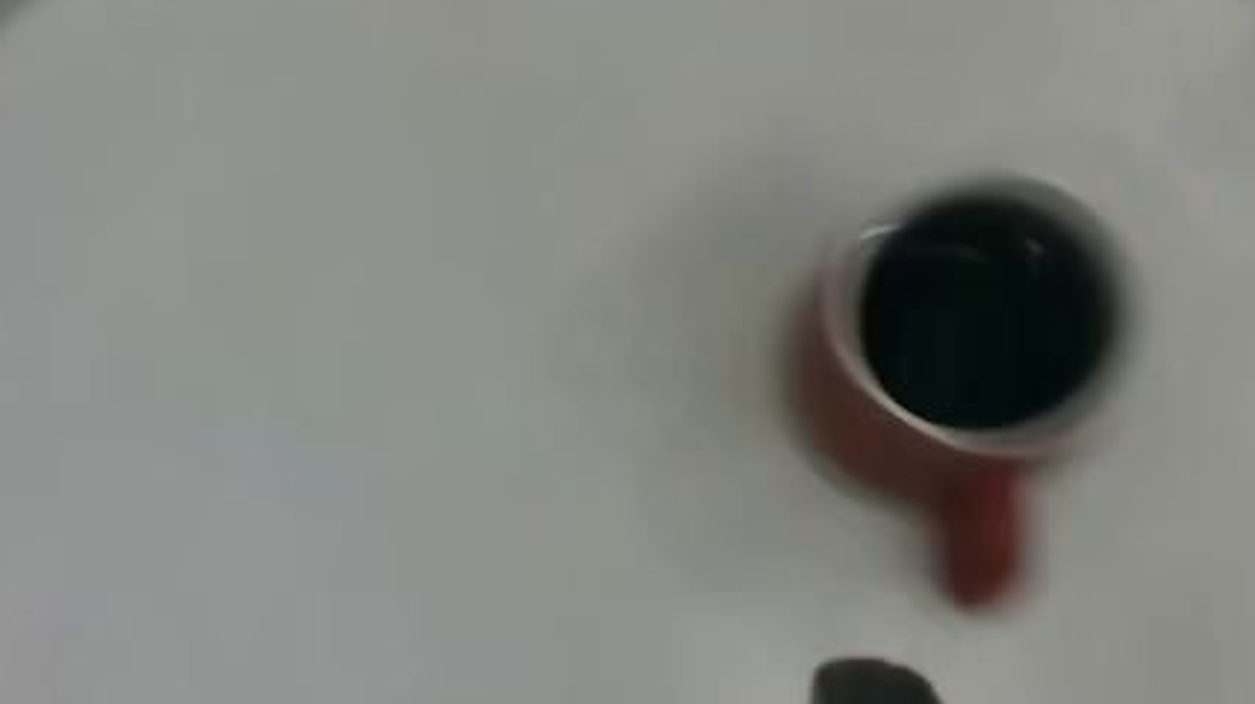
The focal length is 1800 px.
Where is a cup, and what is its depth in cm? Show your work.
Location: (964, 328)
Endpoints: (884, 492), (1038, 184)
Span in pixels = √((1038 - 884)² + (492 - 184)²) = 344 px
Physical span ≈ 10.0 cm
Distance from the camera = focal length · physical span / span in pixels = 1800 · 10.0 / 344 = 52.3 cm
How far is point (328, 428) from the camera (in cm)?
57.0
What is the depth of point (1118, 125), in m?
0.57
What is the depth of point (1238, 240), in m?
0.56
